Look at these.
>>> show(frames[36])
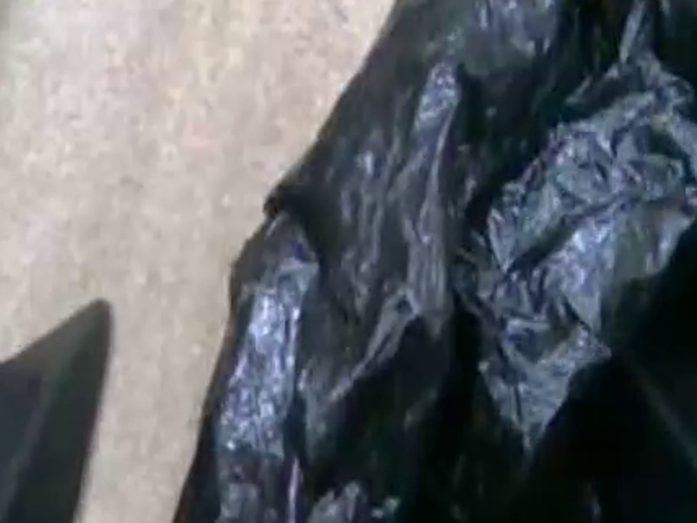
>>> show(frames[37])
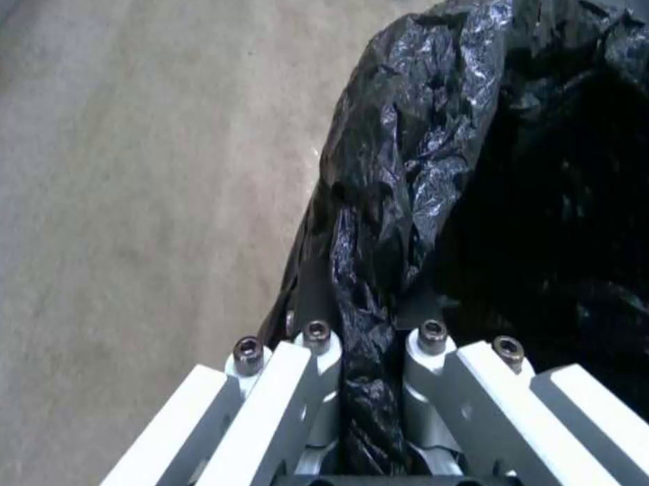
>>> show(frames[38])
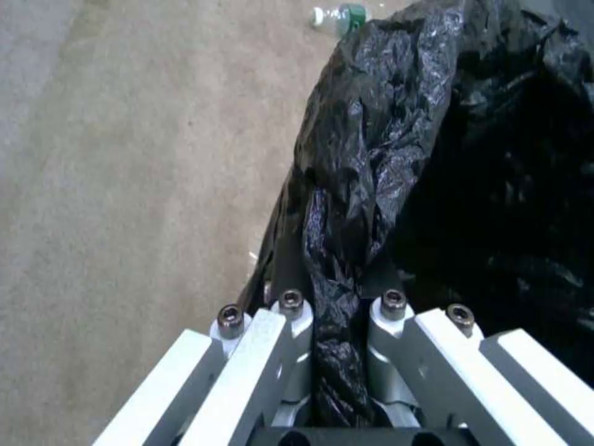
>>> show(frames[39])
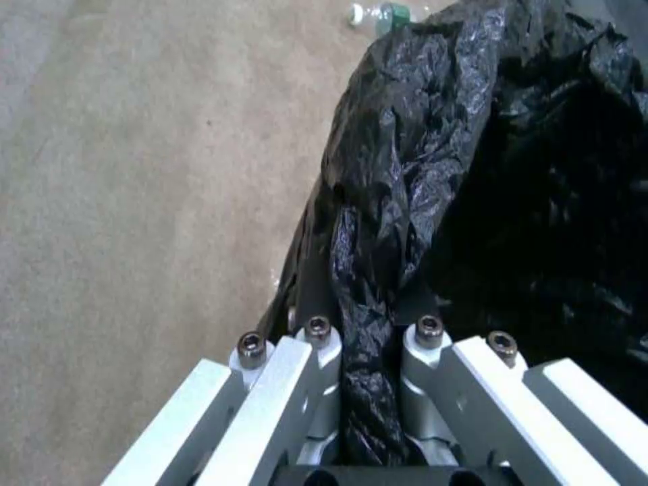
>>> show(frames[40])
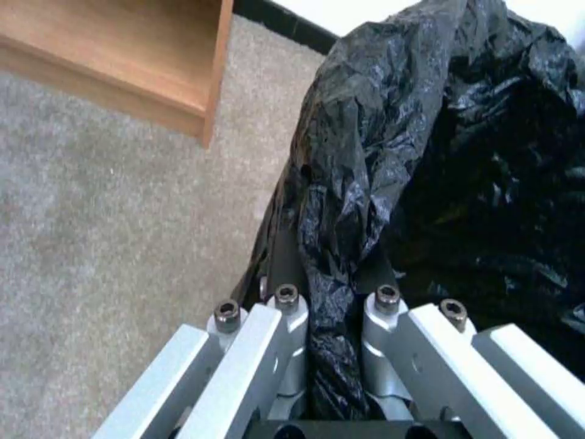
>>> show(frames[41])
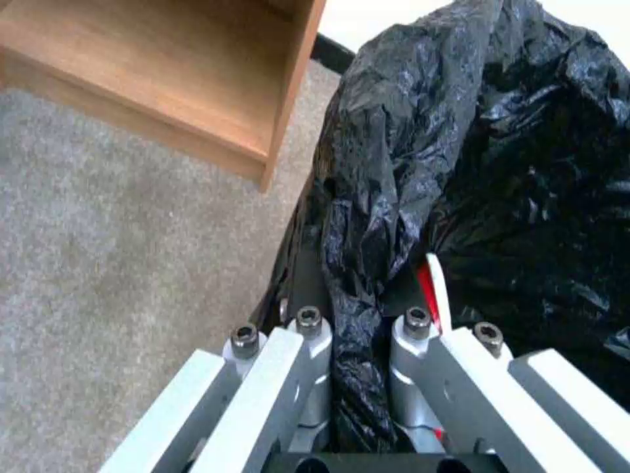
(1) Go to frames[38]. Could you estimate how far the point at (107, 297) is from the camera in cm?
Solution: 40.2 cm
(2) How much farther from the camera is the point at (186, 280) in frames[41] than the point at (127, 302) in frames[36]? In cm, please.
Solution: 6.8 cm
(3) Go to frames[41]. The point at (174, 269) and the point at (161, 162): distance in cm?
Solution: 13.8 cm
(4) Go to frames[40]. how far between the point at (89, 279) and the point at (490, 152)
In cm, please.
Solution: 44.4 cm
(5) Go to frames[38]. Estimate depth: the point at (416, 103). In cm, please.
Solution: 11.8 cm
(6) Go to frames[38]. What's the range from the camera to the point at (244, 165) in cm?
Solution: 56.1 cm
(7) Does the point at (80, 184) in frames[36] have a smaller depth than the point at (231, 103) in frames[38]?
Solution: yes
